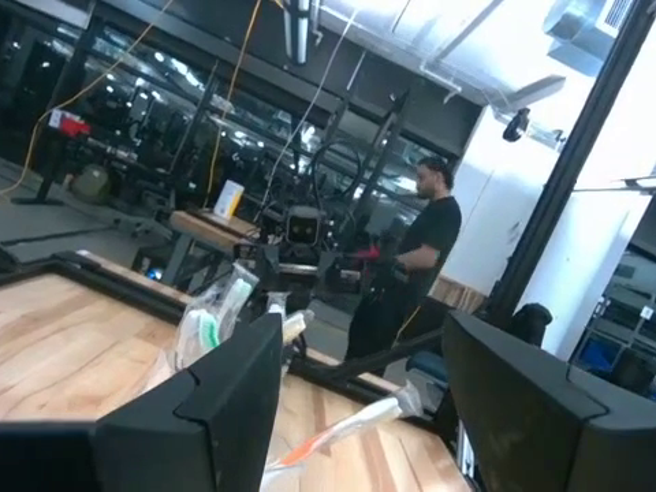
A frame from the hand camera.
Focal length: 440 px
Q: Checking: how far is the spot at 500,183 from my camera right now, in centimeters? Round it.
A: Approximately 489 centimeters.
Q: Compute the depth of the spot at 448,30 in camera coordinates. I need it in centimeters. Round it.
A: Approximately 399 centimeters.
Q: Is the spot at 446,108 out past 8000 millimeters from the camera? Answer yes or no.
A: No.
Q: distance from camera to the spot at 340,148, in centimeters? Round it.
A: Approximately 480 centimeters.
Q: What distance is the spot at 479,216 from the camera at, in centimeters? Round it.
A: Approximately 493 centimeters.
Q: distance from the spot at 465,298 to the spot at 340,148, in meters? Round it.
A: Approximately 2.27 meters.
